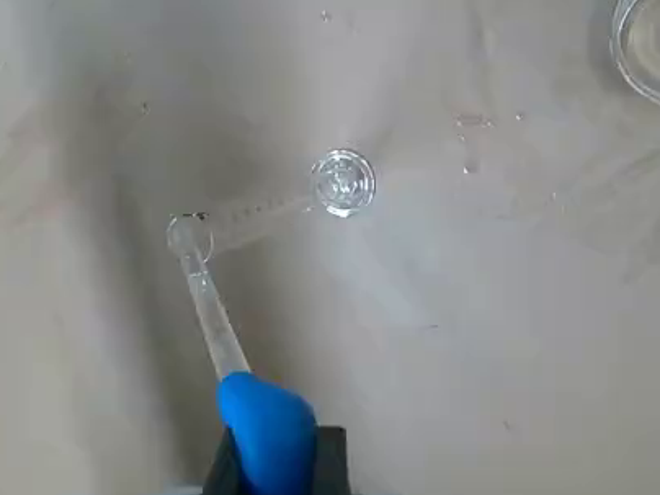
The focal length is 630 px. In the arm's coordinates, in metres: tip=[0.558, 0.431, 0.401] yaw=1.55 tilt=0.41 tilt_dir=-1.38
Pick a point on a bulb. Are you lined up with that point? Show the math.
Bulb: at (268, 446)
Spot straight below the gripper: (504, 210)
Error right in the picture ≈ 0.006 m (measured parallel to the ground, though from here the point appears left of the landing spot)
Error up in the picture ≈ 0.015 m (measured parallel to the ground, though from here the point appears below the landing spot)
Picture right, in the arm's axes = (cos(yaw), sin(yaw)) = (cos(1.55), sin(1.55)) = (0.021, 1.000)
Picture up, in the arm's axes = (-sin(yaw), cos(yaw)) = (-1.000, 0.021)
Move = error right × picture right + error up × picture up = 0.006 × (0.021, 1.000) + 0.015 × (-1.000, 0.021) = (-0.015, 0.006) m
Target = tip + move = (0.558, 0.431) + (-0.015, 0.006) = (0.543, 0.437) m
Length of the move = √((-0.015)² + 0.006²) = 0.016 m
Lined up (within 0.02 m)? 0.016 < 0.02, so yes
